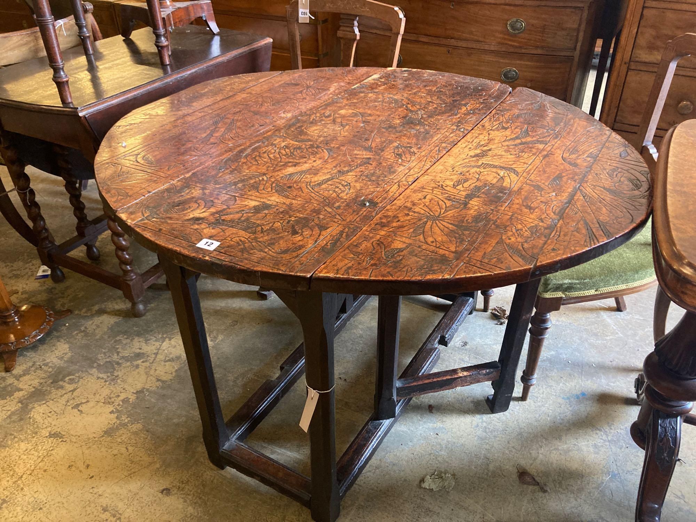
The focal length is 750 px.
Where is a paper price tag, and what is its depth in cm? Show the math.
Location: (309, 408)
Endpoints: (305, 432), (313, 389)
Size in pixels = sqrt((313 - 305)^2 + (432 - 389)^2) = 44 px
Actual size: about 8.0 cm
Distance from the camera = focal length * actual size / size in pixels = 750 * 8.0 / 44 = 136.4 cm
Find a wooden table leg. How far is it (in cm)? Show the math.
Location: (197, 356)
Endpoints: (162, 256), (222, 467)
Size in pixels = sqrt((222 - 162)^2 + (467 - 256)^2) = 219 px
Actual size: about 44.6 cm
Distance from the camera = focal length * actual size / size in pixels = 750 * 44.6 / 219 = 152.7 cm
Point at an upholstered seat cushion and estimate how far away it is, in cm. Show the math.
Location: (605, 270)
Endpoints: (538, 294), (651, 254)
Size in pixels = sqrt((651 - 538)^2 + (294 - 254)^2) = 120 px
Actual size: about 25.8 cm
Distance from the camera = focal length * actual size / size in pixels = 750 * 25.8 / 120 = 161.2 cm
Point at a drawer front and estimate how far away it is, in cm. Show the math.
Location: (473, 63)
Endpoints: (358, 46), (569, 76)
Size in pixels = sqrt((569 - 358)^2 + (76 - 46)^2) = 213 px
Actual size: about 73.3 cm
Distance from the camera = focal length * actual size / size in pixels = 750 * 73.3 / 213 = 258.1 cm
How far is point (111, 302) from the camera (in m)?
2.229
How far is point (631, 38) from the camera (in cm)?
223.3
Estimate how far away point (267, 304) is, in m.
2.221
